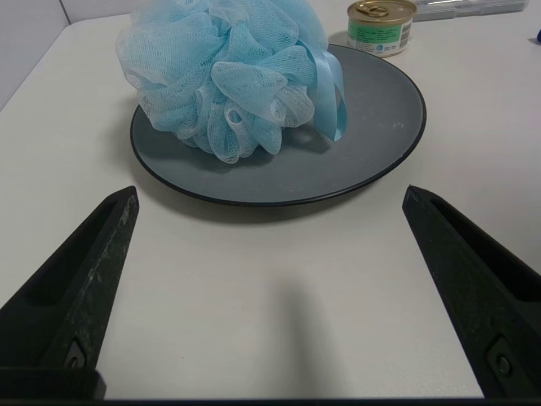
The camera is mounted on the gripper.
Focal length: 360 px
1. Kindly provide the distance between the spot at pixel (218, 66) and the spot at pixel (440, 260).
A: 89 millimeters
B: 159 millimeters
B
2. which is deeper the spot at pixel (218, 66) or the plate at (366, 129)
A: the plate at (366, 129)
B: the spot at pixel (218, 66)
A
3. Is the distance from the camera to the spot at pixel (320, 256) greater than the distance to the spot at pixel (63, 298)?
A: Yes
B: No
A
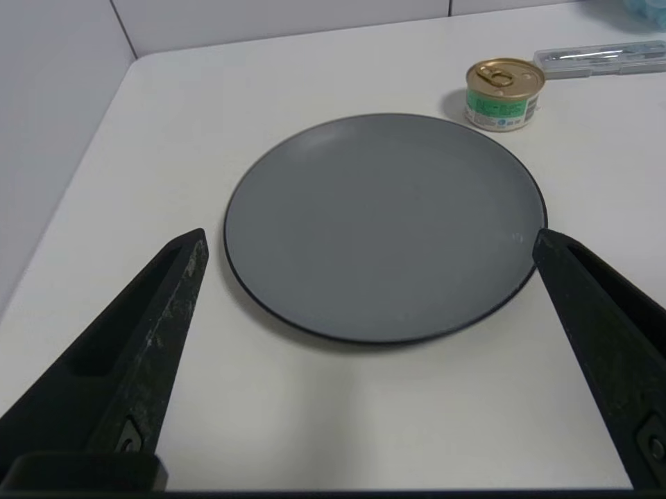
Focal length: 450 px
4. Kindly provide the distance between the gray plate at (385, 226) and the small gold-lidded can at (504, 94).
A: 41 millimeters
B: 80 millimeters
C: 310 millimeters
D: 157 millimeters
D
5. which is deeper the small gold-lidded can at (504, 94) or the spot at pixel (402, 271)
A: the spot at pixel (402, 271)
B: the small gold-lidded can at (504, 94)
B
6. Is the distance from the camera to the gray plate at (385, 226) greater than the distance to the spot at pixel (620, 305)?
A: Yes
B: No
A
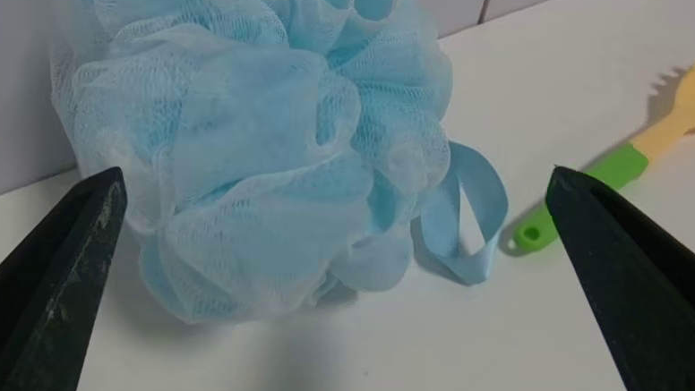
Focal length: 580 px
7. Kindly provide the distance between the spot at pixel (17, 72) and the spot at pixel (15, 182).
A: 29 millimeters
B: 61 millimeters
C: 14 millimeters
B
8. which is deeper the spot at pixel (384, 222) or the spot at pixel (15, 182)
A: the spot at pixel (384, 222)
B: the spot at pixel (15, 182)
B
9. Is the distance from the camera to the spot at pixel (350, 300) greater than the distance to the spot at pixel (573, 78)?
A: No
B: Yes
A
